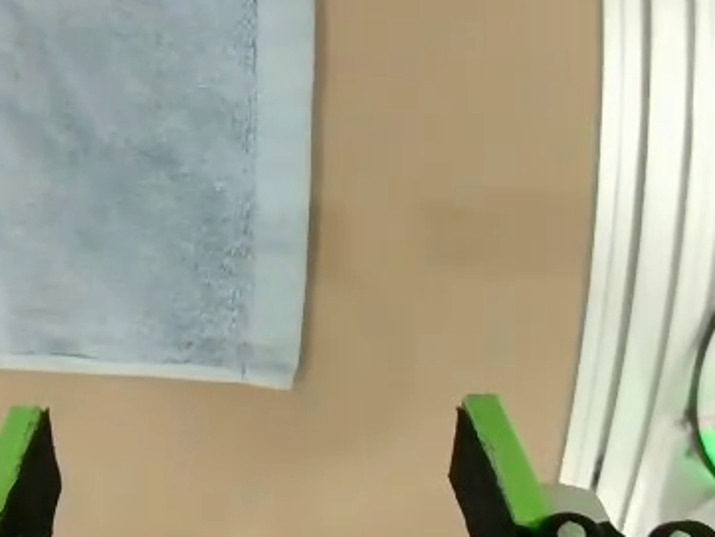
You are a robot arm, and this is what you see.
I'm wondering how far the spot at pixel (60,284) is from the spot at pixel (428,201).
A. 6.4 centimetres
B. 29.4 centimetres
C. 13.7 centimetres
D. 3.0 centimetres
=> C
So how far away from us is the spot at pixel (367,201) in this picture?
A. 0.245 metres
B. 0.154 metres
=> A
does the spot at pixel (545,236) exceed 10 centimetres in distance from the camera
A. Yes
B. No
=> A
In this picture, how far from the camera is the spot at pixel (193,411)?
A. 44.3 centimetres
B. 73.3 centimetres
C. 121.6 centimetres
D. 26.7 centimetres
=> D
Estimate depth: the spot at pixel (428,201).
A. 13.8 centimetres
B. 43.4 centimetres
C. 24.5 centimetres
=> C
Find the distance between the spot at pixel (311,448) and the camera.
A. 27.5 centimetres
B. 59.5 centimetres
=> A
